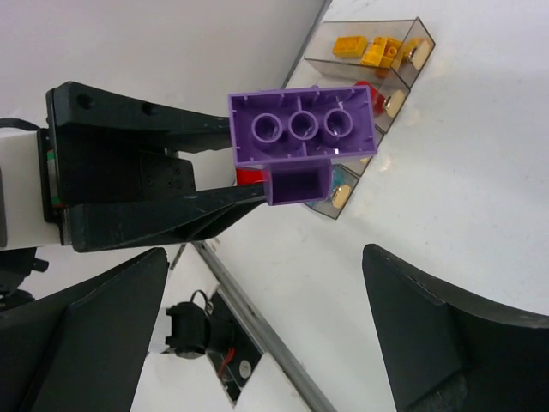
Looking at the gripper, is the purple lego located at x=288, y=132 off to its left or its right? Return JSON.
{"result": "right"}
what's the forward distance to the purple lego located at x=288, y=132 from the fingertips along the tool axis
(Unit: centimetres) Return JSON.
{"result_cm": 4}
